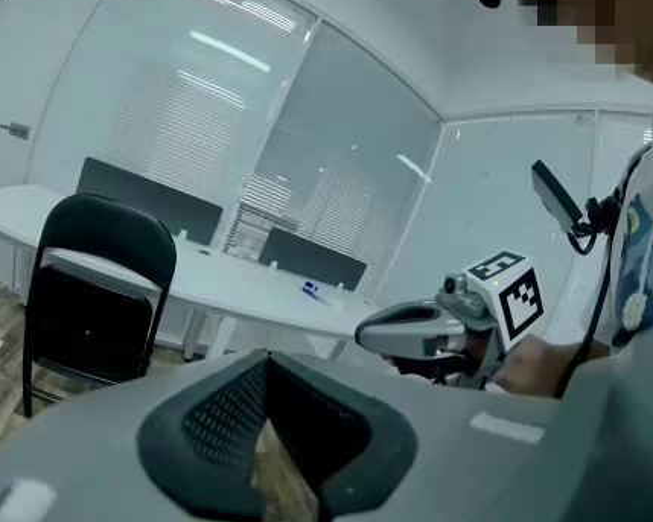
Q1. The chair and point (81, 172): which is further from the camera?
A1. Point (81, 172).

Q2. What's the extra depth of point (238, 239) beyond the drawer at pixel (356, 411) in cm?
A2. The camera can't see the drawer from here.

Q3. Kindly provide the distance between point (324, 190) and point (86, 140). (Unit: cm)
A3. About 144.2 centimeters.

